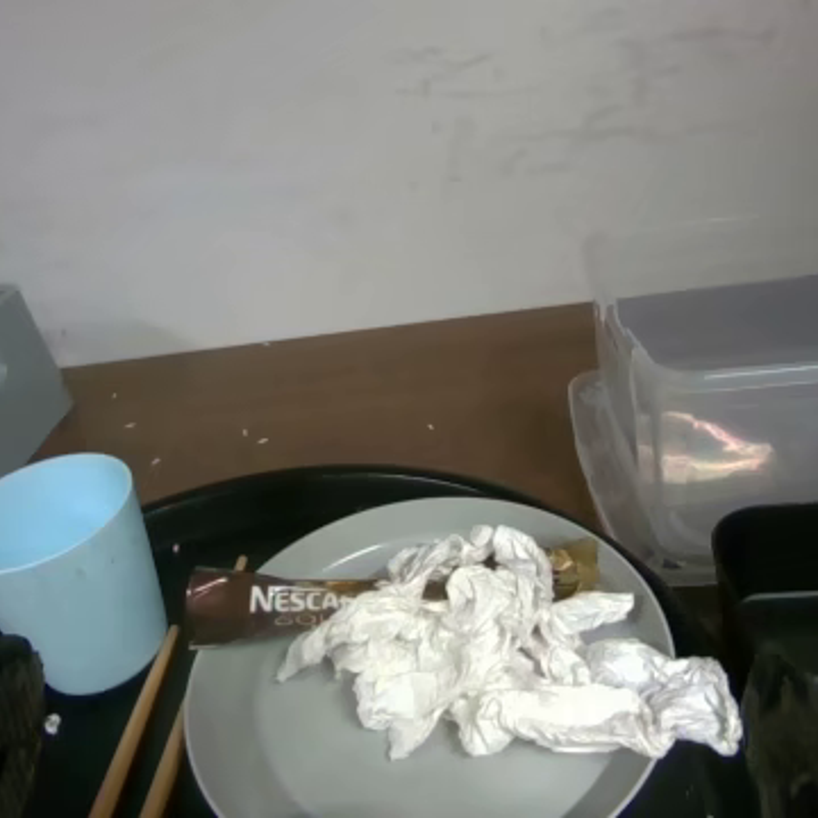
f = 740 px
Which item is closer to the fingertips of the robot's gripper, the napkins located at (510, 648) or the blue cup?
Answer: the napkins
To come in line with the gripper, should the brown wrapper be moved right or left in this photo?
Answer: right
